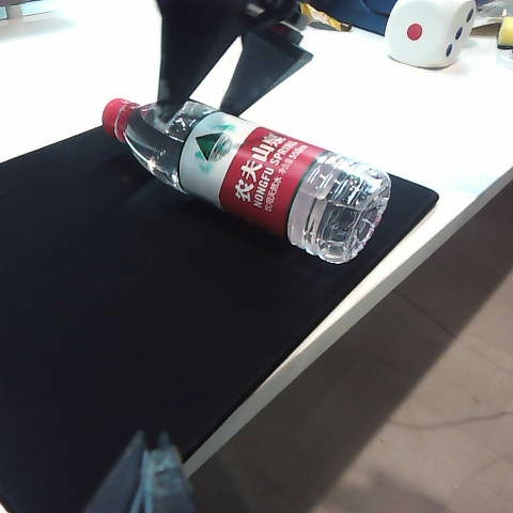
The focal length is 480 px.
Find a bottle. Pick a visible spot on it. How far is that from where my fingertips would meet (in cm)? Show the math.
Where the fingertips would meet: pixel (149, 452), depth ≈ 9.5 cm
Bottle: pixel (322, 200), depth ≈ 28.6 cm
Forward = object depth - fingertip depth = 28.6 - 9.5 = 19.1 cm
Right of the fingertips ≈ 8.3 cm
Down from the fingertips ≈ -7.2 cm
Distance = √(forward² + right² + down²) = √(19.1² + 8.3² + (-7.2)²) = 22.0 cm
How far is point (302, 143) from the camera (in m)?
0.31
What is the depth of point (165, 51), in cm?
29.9
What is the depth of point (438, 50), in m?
0.61
